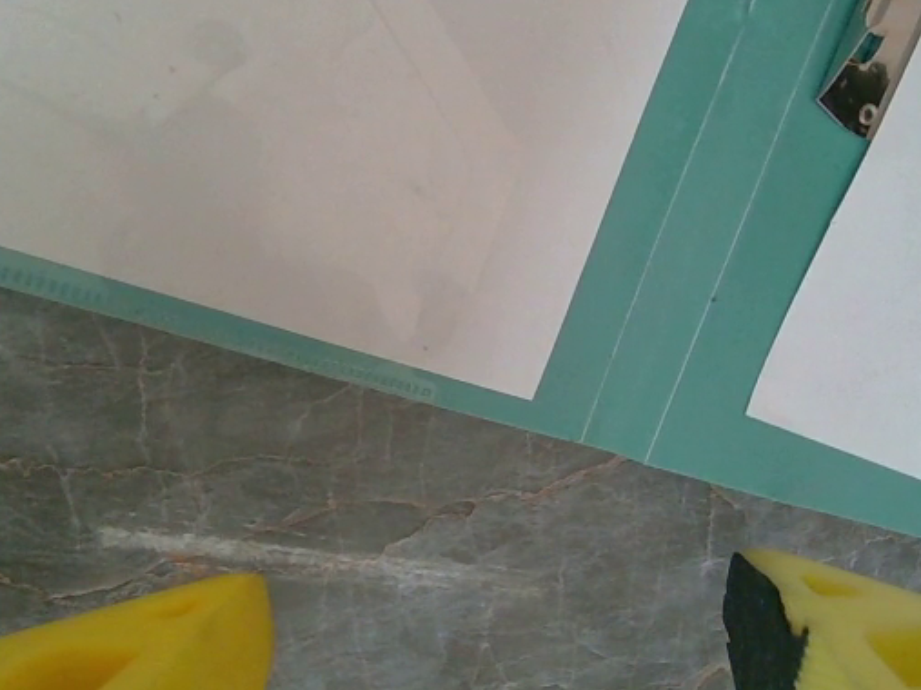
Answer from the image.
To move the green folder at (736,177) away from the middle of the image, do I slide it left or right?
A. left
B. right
B
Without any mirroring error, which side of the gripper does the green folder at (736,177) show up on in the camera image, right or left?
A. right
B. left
A
